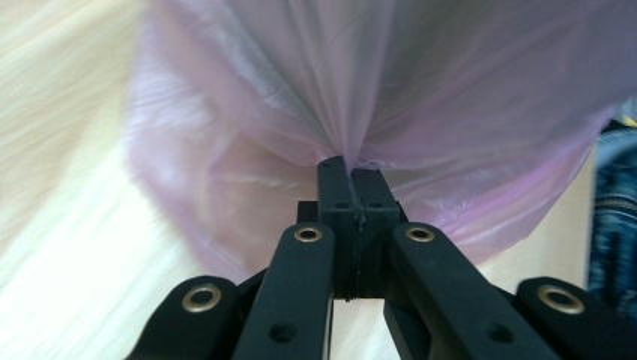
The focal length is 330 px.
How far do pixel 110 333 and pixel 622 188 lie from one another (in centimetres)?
30.5

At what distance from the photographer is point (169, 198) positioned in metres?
0.152

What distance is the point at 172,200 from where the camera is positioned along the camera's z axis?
0.152 m

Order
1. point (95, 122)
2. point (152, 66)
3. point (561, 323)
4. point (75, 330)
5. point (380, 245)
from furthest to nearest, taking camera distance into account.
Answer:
point (152, 66) → point (95, 122) → point (75, 330) → point (380, 245) → point (561, 323)

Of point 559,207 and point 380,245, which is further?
point 559,207

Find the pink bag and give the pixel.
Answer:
(361, 98)

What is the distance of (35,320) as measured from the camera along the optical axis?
0.122 m

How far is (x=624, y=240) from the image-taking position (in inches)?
7.78

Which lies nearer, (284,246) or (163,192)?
(284,246)

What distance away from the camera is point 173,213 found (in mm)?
149

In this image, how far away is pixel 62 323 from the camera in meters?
0.123

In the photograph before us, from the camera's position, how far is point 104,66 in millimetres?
186

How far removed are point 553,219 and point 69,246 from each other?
23.3cm

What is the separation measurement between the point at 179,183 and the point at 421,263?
12.7 cm

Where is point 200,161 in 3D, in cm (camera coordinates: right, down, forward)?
(-5.9, -1.0, 16.3)

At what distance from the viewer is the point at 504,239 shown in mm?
162

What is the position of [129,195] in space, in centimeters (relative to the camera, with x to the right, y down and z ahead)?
(-8.8, 0.7, 15.1)

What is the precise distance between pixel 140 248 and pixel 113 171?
4.3cm
